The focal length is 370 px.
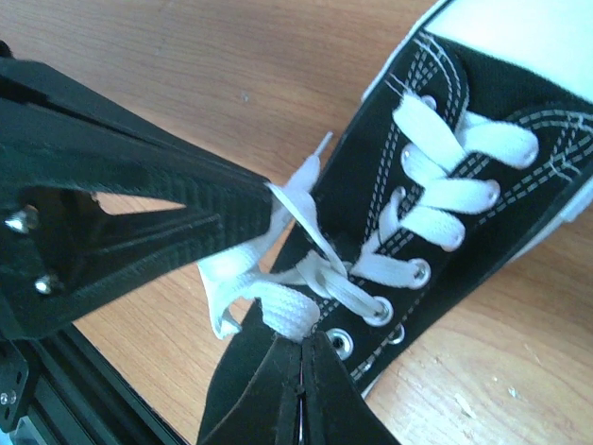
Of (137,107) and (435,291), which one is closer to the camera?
(435,291)

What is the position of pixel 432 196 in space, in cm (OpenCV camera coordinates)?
(4.2, -0.8, 11.5)

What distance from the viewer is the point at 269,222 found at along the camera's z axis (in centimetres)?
11.3

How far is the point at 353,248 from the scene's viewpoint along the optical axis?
14.8 centimetres

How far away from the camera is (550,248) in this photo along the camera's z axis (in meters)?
0.142

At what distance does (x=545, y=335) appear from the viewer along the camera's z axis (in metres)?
0.141

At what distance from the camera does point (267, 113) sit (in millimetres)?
209

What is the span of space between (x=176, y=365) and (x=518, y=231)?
203 mm

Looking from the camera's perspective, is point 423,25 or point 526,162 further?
point 423,25

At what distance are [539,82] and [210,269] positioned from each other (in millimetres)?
119

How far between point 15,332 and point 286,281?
77 mm

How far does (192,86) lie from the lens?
240mm

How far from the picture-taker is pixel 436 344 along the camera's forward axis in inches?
6.24

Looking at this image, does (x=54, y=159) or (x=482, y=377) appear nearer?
(x=54, y=159)

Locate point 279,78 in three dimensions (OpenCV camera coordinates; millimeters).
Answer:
(-10, -81, 207)

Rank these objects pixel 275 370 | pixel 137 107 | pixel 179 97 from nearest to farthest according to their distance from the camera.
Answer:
pixel 275 370, pixel 179 97, pixel 137 107

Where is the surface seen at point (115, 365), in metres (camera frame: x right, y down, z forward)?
(-0.126, 0.099, 0.256)

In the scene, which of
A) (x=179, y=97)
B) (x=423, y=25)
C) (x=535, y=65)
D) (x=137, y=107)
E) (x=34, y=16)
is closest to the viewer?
(x=535, y=65)

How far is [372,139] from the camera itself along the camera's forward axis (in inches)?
5.82

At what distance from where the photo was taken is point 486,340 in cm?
15.0

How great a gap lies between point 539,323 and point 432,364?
0.045 meters

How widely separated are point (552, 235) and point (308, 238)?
96 millimetres

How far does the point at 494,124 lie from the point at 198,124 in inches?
6.96
